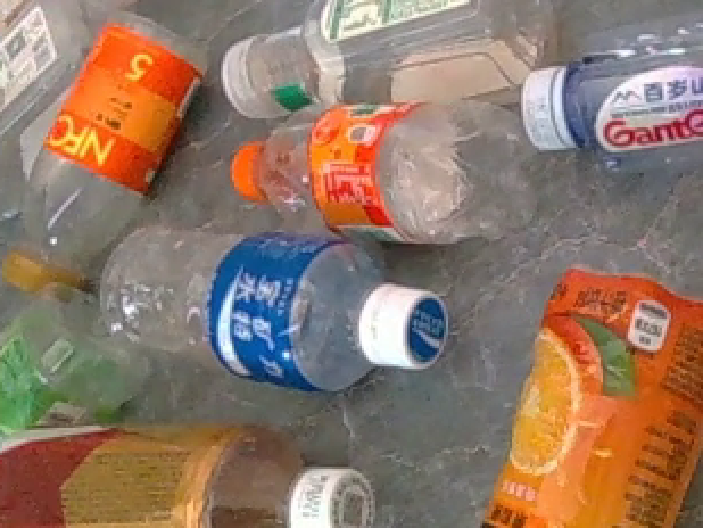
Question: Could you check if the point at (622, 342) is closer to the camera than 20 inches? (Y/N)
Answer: Y

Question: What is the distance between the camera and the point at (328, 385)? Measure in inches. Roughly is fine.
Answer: 14 inches

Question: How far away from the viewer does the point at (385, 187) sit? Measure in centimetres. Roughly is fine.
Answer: 35 centimetres

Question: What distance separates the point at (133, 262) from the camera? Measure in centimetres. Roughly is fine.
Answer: 41 centimetres

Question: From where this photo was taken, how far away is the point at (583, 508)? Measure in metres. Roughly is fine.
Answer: 0.25 metres

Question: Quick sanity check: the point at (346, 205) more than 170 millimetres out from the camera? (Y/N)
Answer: Y

